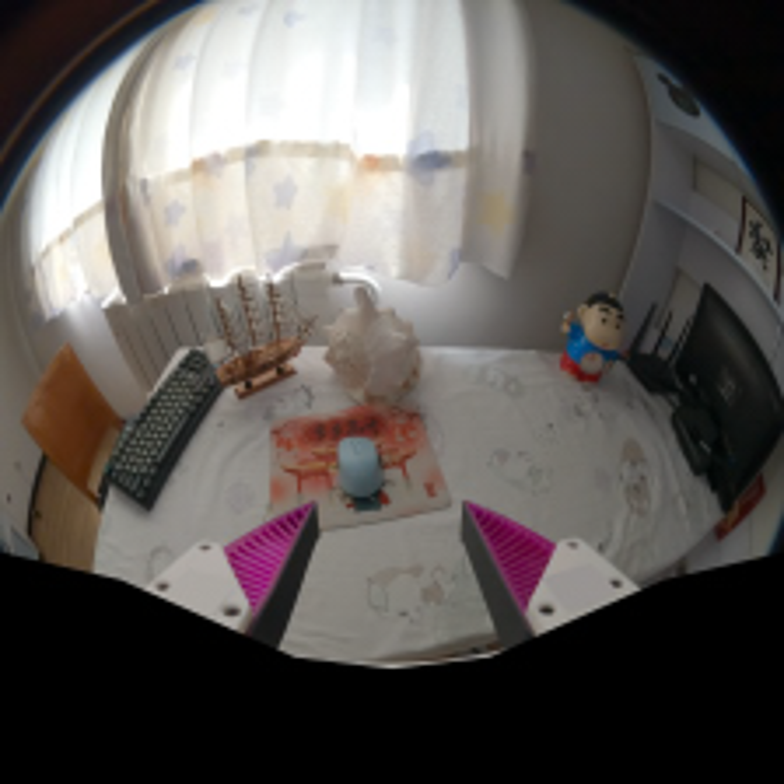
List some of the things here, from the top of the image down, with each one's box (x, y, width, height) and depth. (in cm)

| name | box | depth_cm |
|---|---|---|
| white radiator | [105, 273, 273, 119] | 73.7 |
| wooden model ship | [214, 276, 101, 123] | 50.8 |
| large white seashell | [326, 287, 94, 119] | 50.7 |
| cartoon boy figurine | [560, 294, 63, 88] | 54.2 |
| black keyboard | [98, 350, 126, 161] | 38.9 |
| red mouse pad | [270, 406, 182, 122] | 44.9 |
| light blue computer mouse | [340, 438, 45, 59] | 40.9 |

